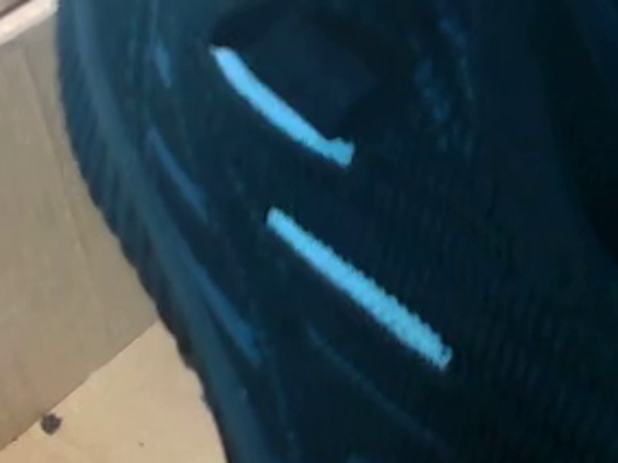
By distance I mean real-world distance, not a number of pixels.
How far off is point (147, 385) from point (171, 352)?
0.051ft

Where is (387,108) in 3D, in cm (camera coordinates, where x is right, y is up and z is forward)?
(0.6, 1.0, 11.0)

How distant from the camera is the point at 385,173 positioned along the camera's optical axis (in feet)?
0.362

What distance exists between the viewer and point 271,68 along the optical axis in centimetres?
11.5

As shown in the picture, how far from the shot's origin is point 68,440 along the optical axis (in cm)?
40.4

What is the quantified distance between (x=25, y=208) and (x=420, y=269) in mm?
271

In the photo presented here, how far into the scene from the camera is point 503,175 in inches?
4.20

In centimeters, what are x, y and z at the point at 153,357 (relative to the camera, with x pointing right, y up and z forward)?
(-5.0, -4.1, 42.6)

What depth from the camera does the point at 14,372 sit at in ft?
1.282

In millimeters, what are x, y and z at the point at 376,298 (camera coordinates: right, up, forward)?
(6, -6, 110)

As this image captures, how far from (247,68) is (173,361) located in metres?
0.315

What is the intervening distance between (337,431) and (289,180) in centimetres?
2.2

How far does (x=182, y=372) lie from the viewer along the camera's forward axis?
0.420 meters

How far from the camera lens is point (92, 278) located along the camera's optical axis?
402 mm

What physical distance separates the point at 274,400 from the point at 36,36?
246mm

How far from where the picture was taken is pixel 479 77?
107mm

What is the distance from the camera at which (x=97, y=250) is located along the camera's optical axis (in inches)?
15.65
